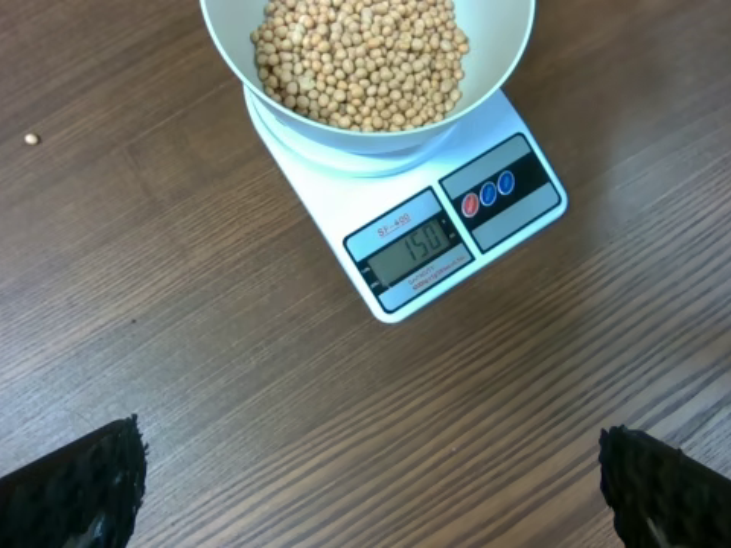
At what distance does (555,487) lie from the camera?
0.317m

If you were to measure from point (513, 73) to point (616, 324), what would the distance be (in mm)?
193

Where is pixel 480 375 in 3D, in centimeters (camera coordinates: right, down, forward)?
(7.6, 6.7, 32.4)

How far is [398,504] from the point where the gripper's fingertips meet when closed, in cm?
24.3

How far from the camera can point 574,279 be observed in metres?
0.336

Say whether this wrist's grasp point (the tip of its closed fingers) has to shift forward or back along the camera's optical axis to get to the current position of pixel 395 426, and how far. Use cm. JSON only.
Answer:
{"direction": "forward", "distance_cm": 22.1}

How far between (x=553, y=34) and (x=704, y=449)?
315mm

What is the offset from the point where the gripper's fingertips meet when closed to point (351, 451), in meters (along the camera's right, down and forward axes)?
(-0.012, 0.078, 0.218)

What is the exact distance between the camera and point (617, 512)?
0.094 m

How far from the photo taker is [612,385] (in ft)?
1.075

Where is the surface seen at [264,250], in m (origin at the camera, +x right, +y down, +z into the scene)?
(-0.066, -0.015, 0.326)

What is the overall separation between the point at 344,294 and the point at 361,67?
5.46 inches

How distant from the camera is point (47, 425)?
11.98 inches

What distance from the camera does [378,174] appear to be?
12.02 inches

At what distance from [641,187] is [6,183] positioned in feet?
1.411

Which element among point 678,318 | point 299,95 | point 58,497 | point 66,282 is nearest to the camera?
point 58,497

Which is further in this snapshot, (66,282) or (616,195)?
(616,195)

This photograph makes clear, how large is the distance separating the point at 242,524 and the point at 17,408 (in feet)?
0.503

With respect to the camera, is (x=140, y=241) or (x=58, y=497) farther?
(x=140, y=241)

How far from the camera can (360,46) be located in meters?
0.285

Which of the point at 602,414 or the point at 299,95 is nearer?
the point at 299,95

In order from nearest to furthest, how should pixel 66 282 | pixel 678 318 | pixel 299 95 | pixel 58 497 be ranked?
pixel 58 497
pixel 299 95
pixel 66 282
pixel 678 318

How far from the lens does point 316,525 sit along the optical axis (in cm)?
30.6

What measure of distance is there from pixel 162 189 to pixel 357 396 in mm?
185

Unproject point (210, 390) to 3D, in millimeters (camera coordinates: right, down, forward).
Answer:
(-96, 73, 313)

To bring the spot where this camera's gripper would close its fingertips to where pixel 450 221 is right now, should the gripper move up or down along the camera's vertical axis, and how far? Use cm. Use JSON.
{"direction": "up", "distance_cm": 6.8}

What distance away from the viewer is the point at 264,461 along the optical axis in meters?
0.309
